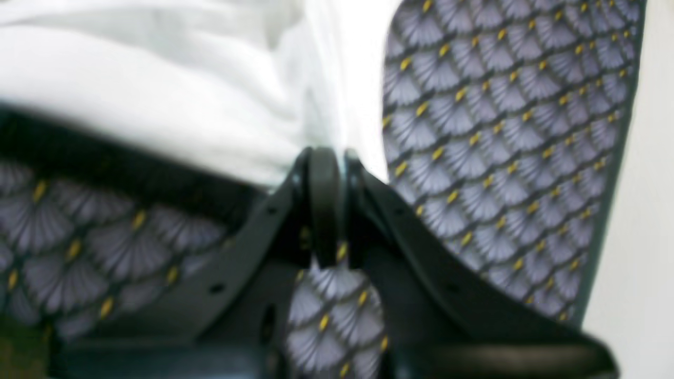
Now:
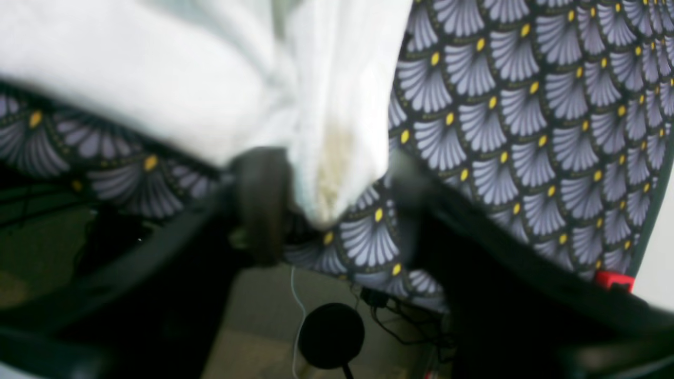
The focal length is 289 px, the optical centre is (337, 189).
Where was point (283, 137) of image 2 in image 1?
hidden
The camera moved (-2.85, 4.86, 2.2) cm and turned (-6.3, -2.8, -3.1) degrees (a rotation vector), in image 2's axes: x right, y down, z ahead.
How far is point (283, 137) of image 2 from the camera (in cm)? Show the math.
Match in image 1: hidden, so can't triangulate
Estimated depth ≈ 11.2 cm
